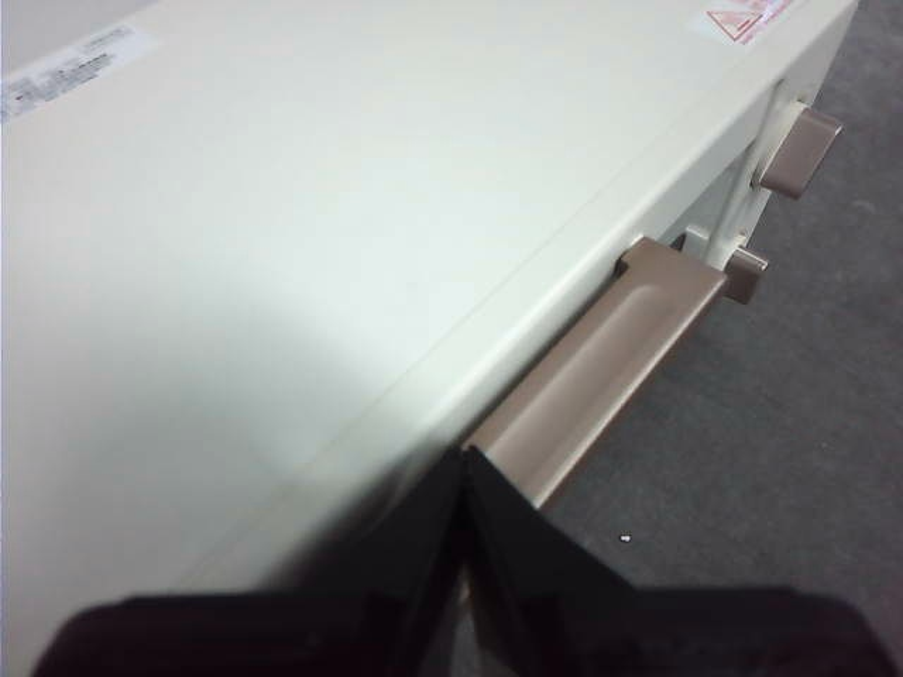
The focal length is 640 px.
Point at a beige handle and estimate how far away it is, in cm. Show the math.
Location: (546, 423)
Edge pixels: (565, 335), (634, 393)
Size in the image = √((634 − 565)² + (393 − 335)²) = 90 px
Physical size ≈ 2.3 cm
Depth = focal length × physical size ÷ size in the image = 640 × 2.3 ÷ 90 = 16.4 cm
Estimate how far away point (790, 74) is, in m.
0.216
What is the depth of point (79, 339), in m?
0.156
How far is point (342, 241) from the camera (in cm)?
17.0
